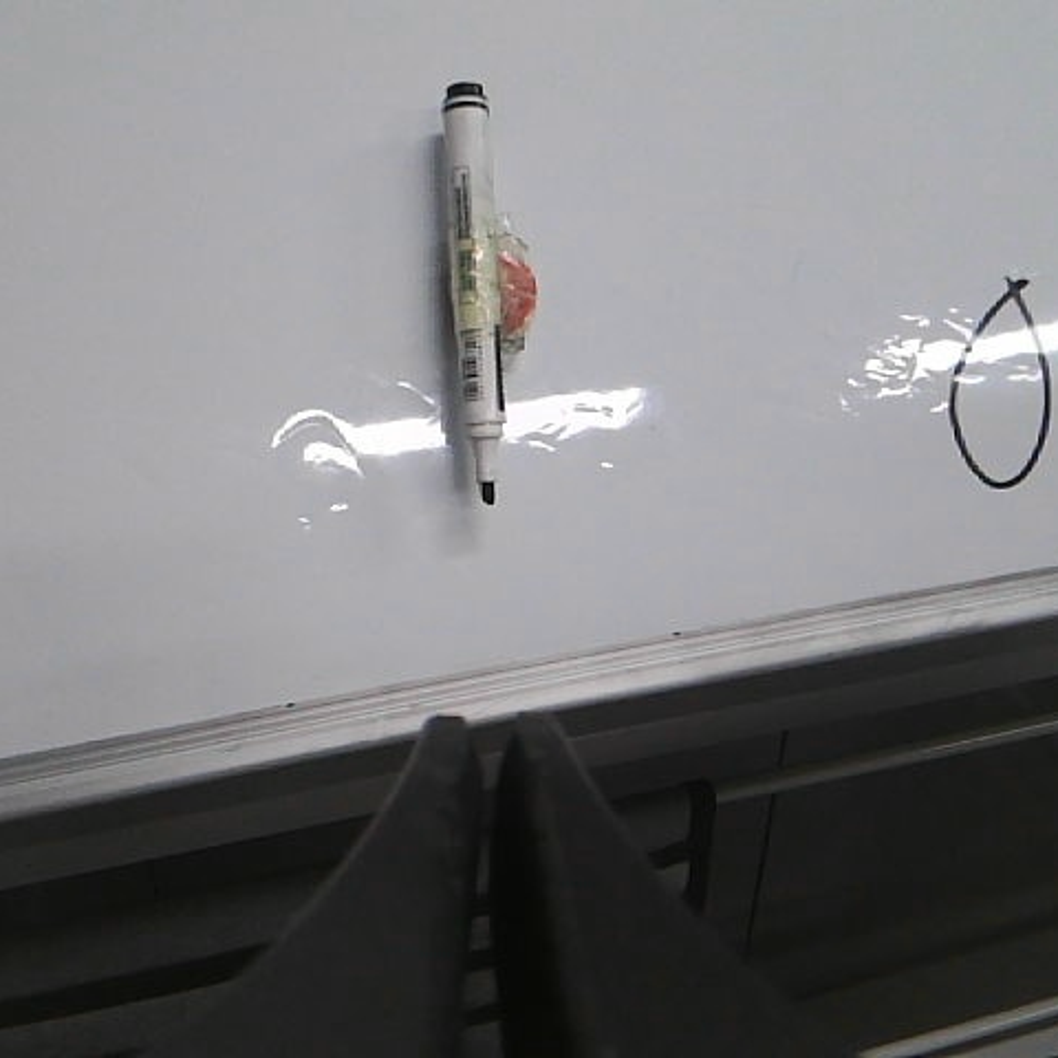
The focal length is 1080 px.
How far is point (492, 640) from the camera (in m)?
0.368
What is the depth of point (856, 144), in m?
0.400
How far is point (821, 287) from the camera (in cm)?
39.6
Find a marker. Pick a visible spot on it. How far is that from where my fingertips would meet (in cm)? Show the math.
Where the fingertips would meet: pixel (486, 793), depth ≈ 11.6 cm
Marker: pixel (468, 109), depth ≈ 34.7 cm
Ahead = object depth − fingertip depth = 34.7 − 11.6 = 23.1 cm
Right of the fingertips ≈ -0.7 cm
Down from the fingertips ≈ -15.2 cm
Distance = √(ahead² + right² + down²) = √(23.1² + (-0.7)² + (-15.2)²) = 27.7 cm
